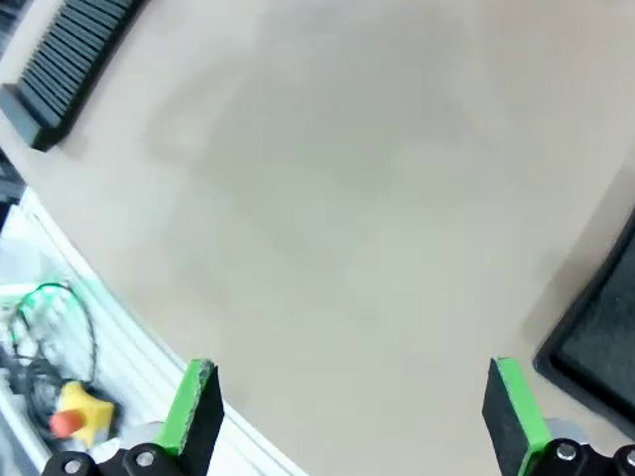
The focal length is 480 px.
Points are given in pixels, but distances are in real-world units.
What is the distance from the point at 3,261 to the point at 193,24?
0.523 meters

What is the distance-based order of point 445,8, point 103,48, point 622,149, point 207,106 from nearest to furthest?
point 622,149 < point 445,8 < point 207,106 < point 103,48

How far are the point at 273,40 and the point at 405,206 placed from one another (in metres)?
0.217

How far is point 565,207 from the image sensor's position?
325 millimetres

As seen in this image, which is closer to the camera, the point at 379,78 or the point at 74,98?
the point at 379,78

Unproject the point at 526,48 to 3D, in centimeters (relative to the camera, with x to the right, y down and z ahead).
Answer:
(17.2, -15.9, 34.8)

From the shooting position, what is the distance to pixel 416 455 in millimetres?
347

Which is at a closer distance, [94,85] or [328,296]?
[328,296]

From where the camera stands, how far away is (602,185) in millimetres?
314

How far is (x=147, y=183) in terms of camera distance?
0.487 meters

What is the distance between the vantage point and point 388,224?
0.379m

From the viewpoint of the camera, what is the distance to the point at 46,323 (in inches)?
29.45

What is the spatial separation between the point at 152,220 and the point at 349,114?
23.1 centimetres

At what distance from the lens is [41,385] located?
734 mm

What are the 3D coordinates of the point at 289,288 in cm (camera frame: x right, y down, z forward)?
(-2.4, 4.3, 40.8)

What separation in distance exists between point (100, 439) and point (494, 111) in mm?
699

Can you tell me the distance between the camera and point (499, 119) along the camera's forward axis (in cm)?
35.2

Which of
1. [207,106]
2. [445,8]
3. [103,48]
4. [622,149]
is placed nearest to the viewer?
[622,149]

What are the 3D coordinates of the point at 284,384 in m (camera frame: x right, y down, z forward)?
(-0.029, 0.127, 0.400)

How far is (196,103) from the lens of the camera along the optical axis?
0.472 m

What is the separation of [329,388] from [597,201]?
0.262 m

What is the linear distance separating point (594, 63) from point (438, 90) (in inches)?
5.33

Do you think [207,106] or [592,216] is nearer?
[592,216]
